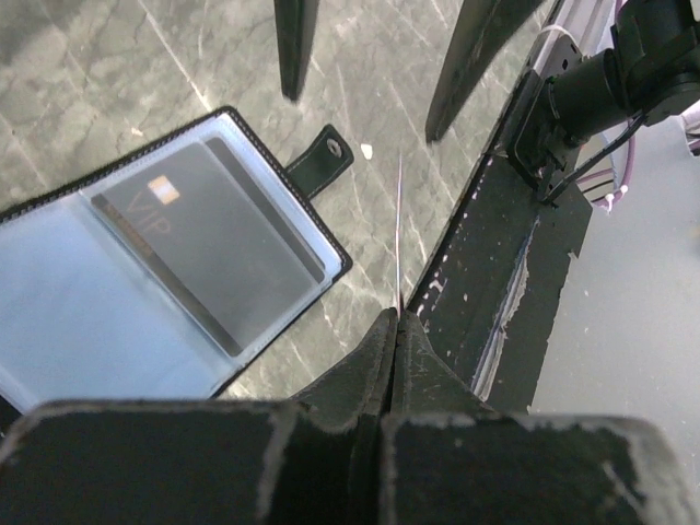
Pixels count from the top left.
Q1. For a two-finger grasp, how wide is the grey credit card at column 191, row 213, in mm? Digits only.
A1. 86

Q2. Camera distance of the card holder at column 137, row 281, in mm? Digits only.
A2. 186

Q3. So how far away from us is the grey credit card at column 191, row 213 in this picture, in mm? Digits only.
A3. 206

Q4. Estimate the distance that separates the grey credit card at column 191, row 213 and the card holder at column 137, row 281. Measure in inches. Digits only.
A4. 1.5

